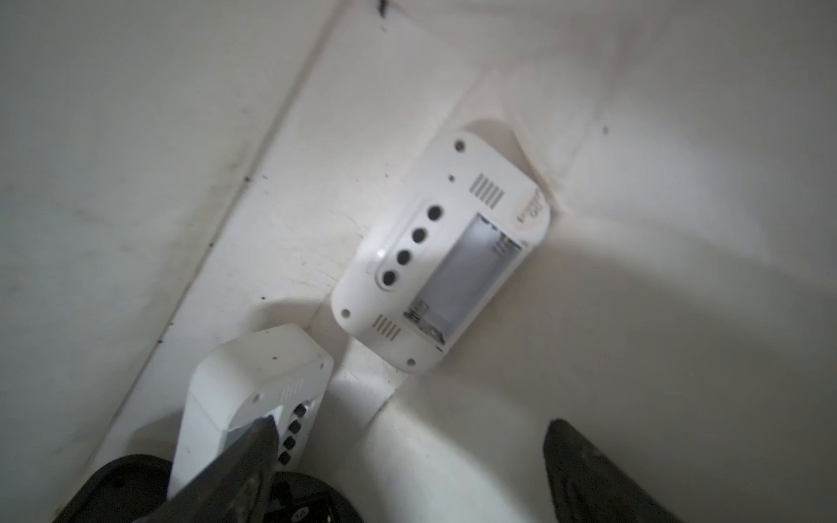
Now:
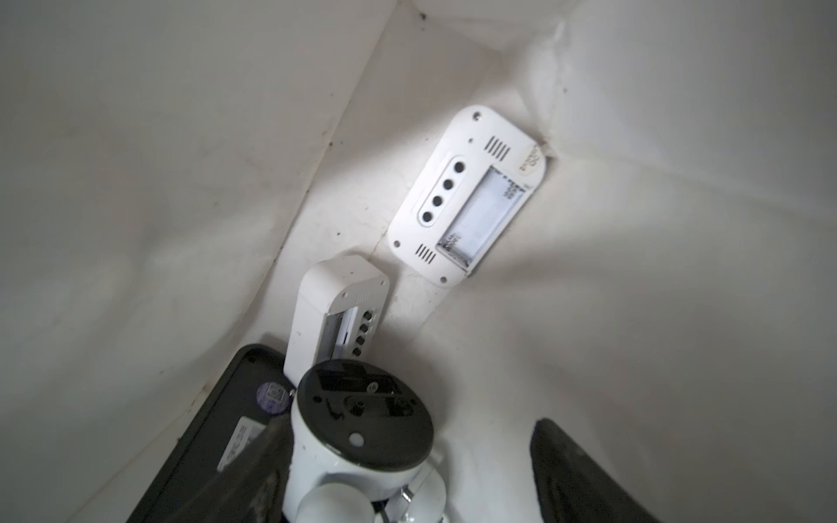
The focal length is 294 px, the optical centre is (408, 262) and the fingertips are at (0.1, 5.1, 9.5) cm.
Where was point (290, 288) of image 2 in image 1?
[181, 376]
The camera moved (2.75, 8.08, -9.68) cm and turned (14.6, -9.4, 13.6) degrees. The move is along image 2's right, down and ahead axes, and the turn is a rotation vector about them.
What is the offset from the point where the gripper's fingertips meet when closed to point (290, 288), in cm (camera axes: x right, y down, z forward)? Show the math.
In image 1: (181, 376)
Lens distortion: small
Corrected for the turn = (181, 376) rotated by (-14.6, 9.4, -13.6) degrees = (263, 506)
Parallax in y = 506 − 288 = 218 px
Pixels from centre = 506 − 262 = 244 px
Depth = (focal length × move down − pixels from centre × move ahead) / parallax = (294 × 8.08 − 244 × (-9.68)) / 218 = (2375.52 − (-2361.92)) / 218 = 4737.44 / 218 = 21.7 cm
Right of the camera = (x − centre x) × depth / focal length = (290 − 408) × 21.7 / 294 = -8.7 cm
Down from the camera = (y − centre y) × depth / focal length = (288 − 262) × 21.7 / 294 = 1.9 cm
From the fingertips = (right, down, depth) − fingertips = (-8.7, 1.9, 21.7) − (0.1, 5.1, 9.5) = (-8.8, -3.2, 12.2) cm
Would the fingertips close on that exact spot? no
